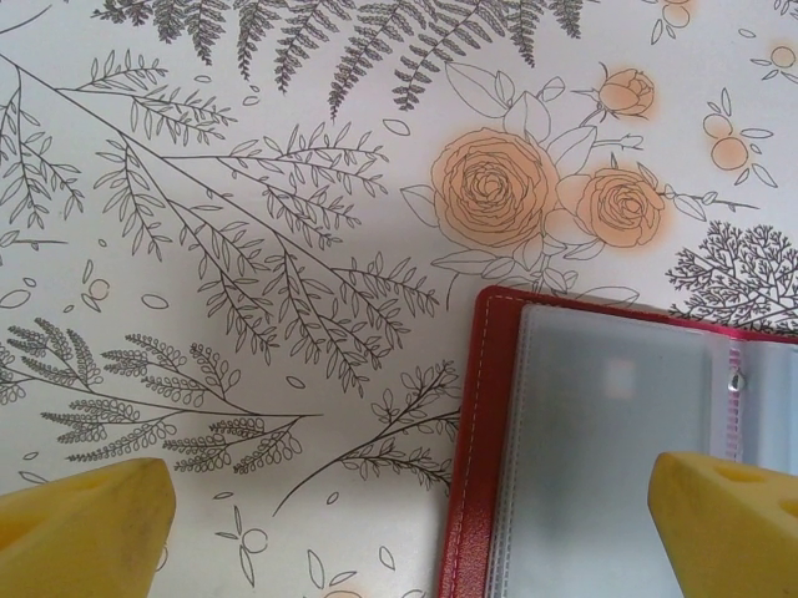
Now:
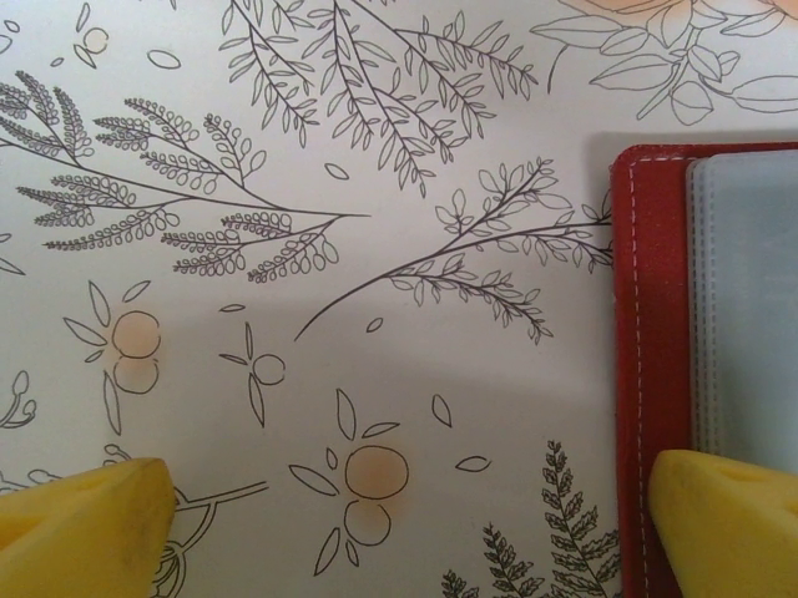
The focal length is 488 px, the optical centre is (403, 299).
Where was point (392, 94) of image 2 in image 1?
[332, 319]
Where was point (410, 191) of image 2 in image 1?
[351, 393]
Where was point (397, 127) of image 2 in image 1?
[338, 345]
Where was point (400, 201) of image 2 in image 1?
[345, 401]
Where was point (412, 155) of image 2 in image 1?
[350, 365]
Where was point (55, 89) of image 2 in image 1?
[68, 330]
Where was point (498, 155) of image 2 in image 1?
[414, 360]
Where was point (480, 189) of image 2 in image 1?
[403, 388]
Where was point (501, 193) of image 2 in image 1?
[418, 389]
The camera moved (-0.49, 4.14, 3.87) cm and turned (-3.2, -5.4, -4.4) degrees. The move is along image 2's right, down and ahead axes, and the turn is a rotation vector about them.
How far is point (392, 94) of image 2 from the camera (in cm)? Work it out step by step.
Match in image 1: (332, 319)
Lens distortion: small
With the camera's turn undone = (332, 319) rotated by (3.2, 5.4, 4.4) degrees = (378, 288)
Disparity in y = 288 - 94 = 194 px
Pixels from centre = 288 - 299 = -11 px
Depth = (focal length * move down - pixels from centre * move ahead) / disparity = (488 * 4.14 - (-11) * 3.87) / 194 = (2020.32 - (-42.57)) / 194 = 2062.89 / 194 = 10.6 cm
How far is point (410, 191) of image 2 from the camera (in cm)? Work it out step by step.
Match in image 1: (351, 393)
Lens distortion: small
With the camera's turn undone = (351, 393) rotated by (3.2, 5.4, 4.4) degrees = (392, 362)
Disparity in y = 362 - 191 = 171 px
Pixels from centre = 362 - 299 = 63 px
Depth = (focal length * move down - pixels from centre * move ahead) / disparity = (488 * 4.14 - 63 * 3.87) / 171 = (2020.32 - 243.81) / 171 = 1776.51 / 171 = 10.4 cm
